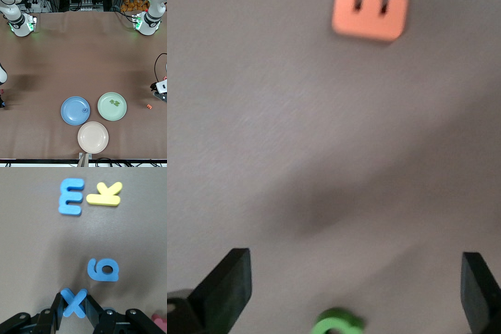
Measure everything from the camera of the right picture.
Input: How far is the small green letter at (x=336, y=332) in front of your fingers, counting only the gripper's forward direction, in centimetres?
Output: The small green letter at (x=336, y=332): 3.0 cm.
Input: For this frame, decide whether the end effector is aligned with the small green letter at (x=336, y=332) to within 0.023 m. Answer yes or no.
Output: no
